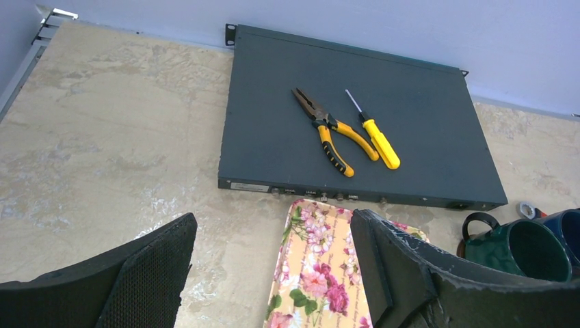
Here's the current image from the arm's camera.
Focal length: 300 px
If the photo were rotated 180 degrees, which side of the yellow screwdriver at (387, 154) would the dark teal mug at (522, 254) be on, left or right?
Left.
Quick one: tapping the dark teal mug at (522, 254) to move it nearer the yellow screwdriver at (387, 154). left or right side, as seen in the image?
Right.
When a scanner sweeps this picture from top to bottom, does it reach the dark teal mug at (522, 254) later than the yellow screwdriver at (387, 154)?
Yes.
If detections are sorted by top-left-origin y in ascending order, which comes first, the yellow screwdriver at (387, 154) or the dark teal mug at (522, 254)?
The yellow screwdriver.
